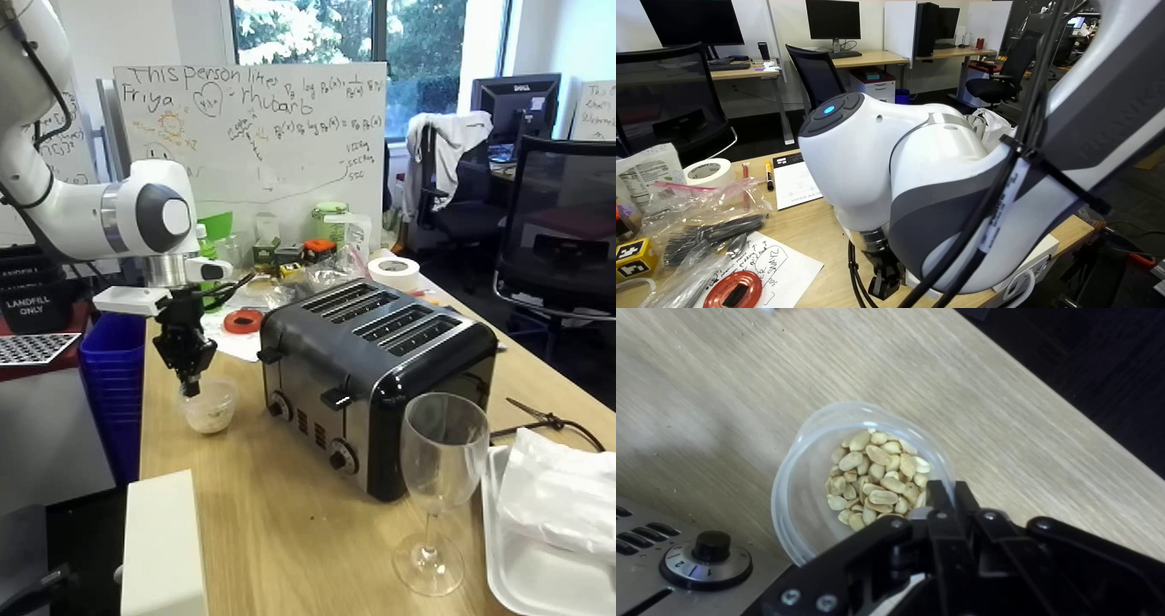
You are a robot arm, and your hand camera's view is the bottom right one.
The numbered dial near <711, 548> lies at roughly 7.8 in from the camera.
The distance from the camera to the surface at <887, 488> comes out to 7.6 in.
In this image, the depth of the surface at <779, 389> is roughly 9.1 in.
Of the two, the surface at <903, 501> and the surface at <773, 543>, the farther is the surface at <773, 543>.
